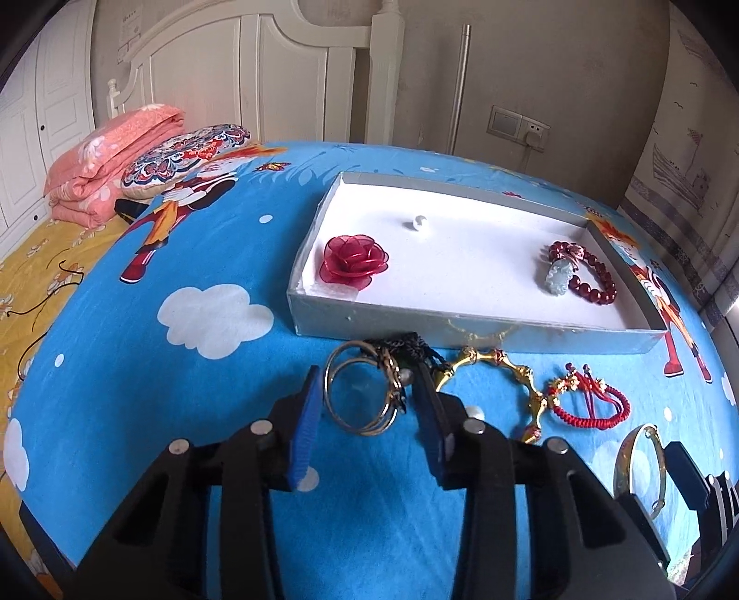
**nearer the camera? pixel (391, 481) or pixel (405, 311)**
pixel (391, 481)

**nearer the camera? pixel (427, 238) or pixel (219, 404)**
pixel (219, 404)

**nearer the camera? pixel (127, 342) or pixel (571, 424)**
pixel (571, 424)

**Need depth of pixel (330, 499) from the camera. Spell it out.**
one hundred millimetres

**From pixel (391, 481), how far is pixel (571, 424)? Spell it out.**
one hundred three millimetres

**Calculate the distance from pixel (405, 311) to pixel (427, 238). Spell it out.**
one hundred fifteen millimetres

